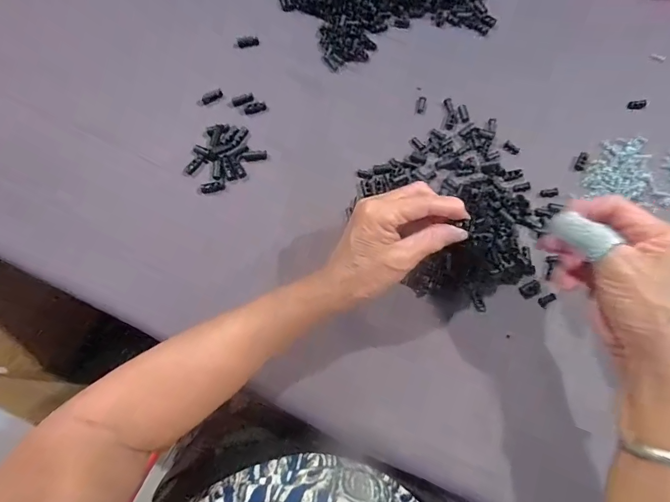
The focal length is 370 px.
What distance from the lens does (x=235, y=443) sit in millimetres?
399

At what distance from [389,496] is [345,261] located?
0.231 m

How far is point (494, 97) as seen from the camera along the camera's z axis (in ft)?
1.341

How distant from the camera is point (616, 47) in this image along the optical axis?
16.80 inches

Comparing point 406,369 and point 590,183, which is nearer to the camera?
point 406,369

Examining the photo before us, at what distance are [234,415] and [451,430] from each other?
9.15 inches

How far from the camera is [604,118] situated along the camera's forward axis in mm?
401

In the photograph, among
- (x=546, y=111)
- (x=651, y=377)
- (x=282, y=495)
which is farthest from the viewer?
(x=546, y=111)

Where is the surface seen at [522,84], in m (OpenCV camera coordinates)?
(0.210, -0.186, 0.413)

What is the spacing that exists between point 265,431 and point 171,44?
0.428m

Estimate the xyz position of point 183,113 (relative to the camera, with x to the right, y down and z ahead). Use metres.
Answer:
(-0.172, -0.157, 0.421)

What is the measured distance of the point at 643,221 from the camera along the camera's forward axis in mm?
258

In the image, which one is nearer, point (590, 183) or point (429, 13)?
point (590, 183)

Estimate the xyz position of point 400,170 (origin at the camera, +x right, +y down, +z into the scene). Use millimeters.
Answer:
(68, -84, 384)

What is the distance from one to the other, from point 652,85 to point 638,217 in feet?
0.865

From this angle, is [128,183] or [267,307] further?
[128,183]

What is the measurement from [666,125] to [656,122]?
11mm

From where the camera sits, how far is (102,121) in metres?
0.324

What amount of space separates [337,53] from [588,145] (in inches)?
11.56

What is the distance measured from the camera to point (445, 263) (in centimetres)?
35.0

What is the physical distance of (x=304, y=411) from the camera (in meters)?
0.339

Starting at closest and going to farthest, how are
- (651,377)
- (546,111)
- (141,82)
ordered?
(651,377), (141,82), (546,111)

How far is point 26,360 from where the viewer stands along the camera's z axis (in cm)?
73.3
